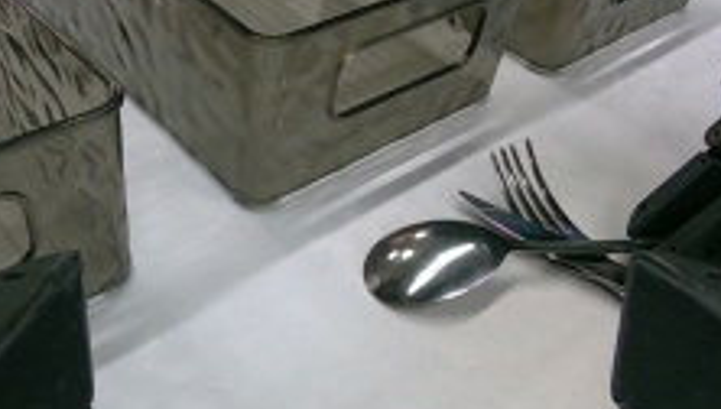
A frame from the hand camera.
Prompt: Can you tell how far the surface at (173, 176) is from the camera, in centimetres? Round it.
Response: 28 centimetres

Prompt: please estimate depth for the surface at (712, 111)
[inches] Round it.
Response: 15 inches

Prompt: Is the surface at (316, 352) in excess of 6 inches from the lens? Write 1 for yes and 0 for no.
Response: 1

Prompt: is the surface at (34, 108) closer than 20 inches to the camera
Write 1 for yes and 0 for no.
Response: 1

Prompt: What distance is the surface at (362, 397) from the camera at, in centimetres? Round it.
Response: 22 centimetres

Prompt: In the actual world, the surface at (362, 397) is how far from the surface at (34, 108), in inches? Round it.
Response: 6 inches

